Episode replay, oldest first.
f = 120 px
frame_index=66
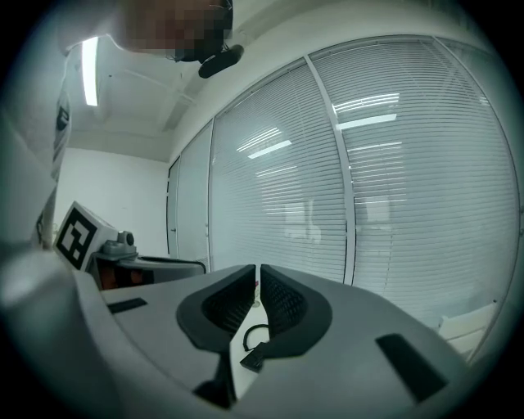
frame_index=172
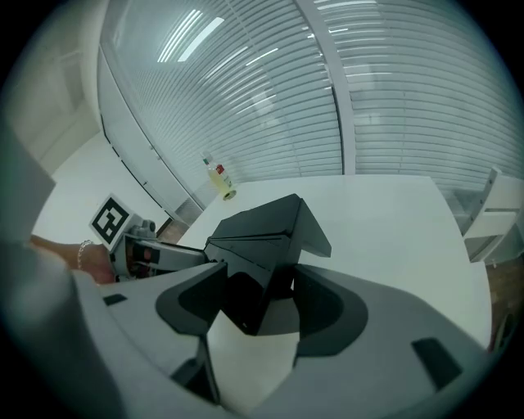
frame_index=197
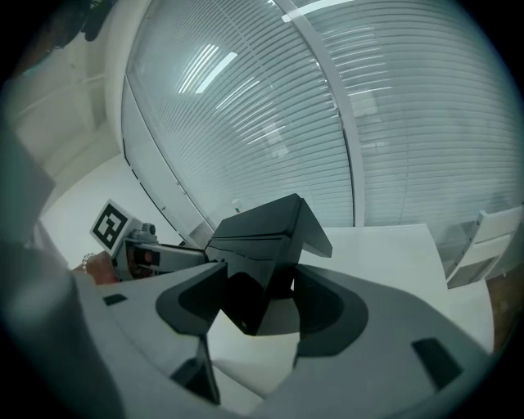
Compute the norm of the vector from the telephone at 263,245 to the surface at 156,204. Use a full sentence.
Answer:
From the telephone at 263,245 to the surface at 156,204 it is 114.8 in.
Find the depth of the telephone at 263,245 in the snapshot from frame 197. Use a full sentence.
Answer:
In camera coordinates, the telephone at 263,245 in the snapshot from frame 197 has a depth of 3.8 in.
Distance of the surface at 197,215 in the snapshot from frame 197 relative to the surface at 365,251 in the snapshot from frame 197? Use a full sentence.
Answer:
The estimated distance from the surface at 197,215 in the snapshot from frame 197 to the surface at 365,251 in the snapshot from frame 197 is 46.2 in.
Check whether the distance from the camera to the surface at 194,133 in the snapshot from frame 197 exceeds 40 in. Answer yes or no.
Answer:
no
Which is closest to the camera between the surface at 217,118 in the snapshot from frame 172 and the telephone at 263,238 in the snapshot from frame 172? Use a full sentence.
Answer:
Between the surface at 217,118 in the snapshot from frame 172 and the telephone at 263,238 in the snapshot from frame 172, the one that comes first in depth is the telephone at 263,238 in the snapshot from frame 172.
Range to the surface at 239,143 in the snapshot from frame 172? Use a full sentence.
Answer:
The distance between the lens and the surface at 239,143 in the snapshot from frame 172 is 17.9 in.
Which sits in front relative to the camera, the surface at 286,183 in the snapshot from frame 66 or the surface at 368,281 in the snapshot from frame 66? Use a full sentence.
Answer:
Of the two, the surface at 286,183 in the snapshot from frame 66 and the surface at 368,281 in the snapshot from frame 66, the one nearest the camera is the surface at 368,281 in the snapshot from frame 66.
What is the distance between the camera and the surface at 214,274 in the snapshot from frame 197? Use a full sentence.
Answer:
In camera coordinates, the surface at 214,274 in the snapshot from frame 197 has a depth of 2.8 in.
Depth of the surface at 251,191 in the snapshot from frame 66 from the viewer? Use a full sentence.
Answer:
The camera is separated from the surface at 251,191 in the snapshot from frame 66 by 31.7 in.
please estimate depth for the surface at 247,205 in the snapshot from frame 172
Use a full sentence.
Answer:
The camera is separated from the surface at 247,205 in the snapshot from frame 172 by 16.3 in.
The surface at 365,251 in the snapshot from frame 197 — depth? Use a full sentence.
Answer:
The surface at 365,251 in the snapshot from frame 197 has a depth from the camera of 12.3 in.
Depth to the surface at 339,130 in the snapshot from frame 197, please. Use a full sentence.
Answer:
The depth at the surface at 339,130 in the snapshot from frame 197 is 11.4 in.
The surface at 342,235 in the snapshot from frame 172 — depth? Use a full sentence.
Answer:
The range from the camera to the surface at 342,235 in the snapshot from frame 172 is 8.6 in.
